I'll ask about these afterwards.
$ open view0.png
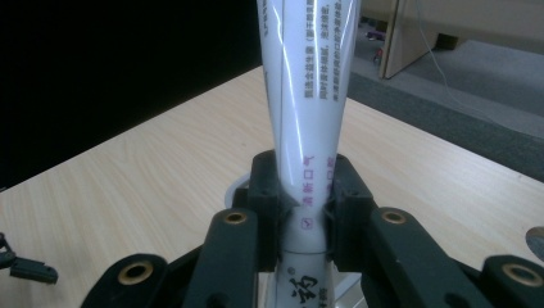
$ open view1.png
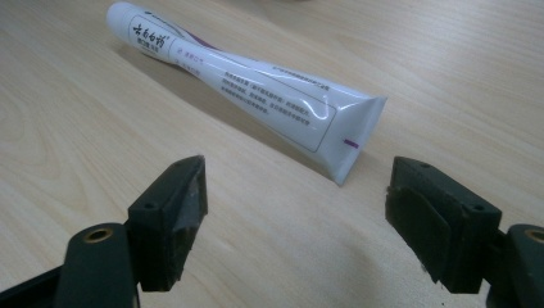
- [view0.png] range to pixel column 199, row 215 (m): 0.35
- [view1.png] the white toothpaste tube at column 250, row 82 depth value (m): 0.15
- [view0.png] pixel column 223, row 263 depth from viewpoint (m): 0.06
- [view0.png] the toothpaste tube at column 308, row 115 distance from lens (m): 0.08
